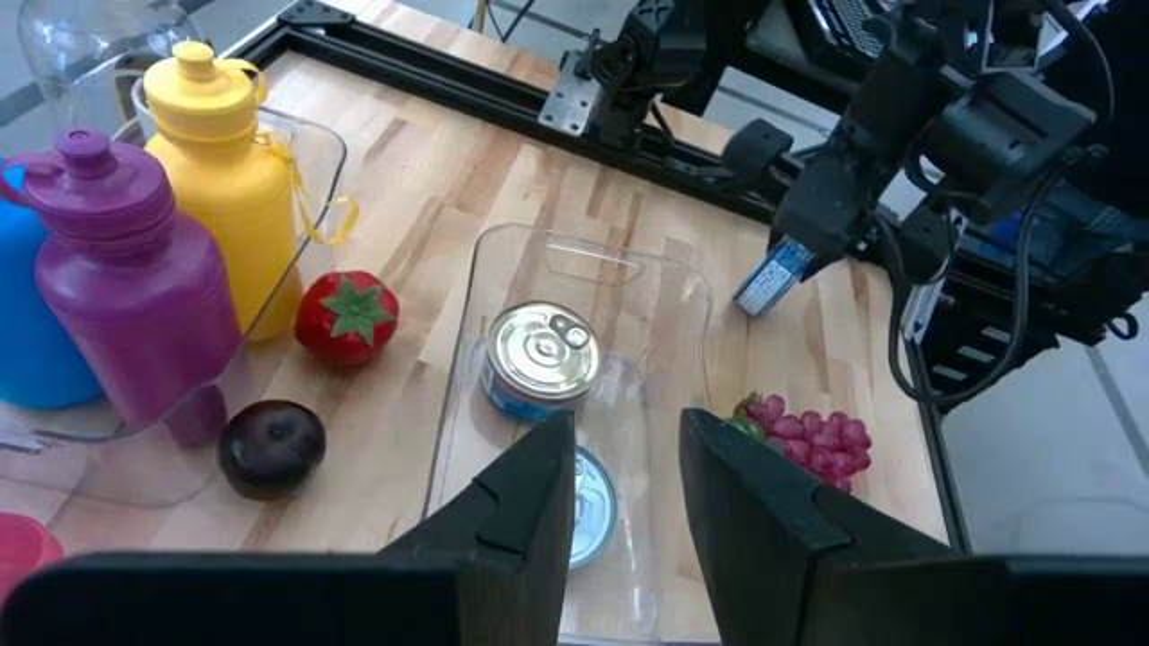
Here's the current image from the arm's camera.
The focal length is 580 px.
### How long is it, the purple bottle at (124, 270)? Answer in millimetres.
137 mm, roughly.

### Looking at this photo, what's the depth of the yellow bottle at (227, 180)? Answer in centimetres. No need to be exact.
Somewhere near 31 cm.

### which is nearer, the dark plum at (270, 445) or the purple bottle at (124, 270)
The purple bottle, it seems.

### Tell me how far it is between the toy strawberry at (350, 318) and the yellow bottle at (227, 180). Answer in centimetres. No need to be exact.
The distance is about 11 cm.

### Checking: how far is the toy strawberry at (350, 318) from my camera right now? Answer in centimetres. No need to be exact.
38 cm or so.

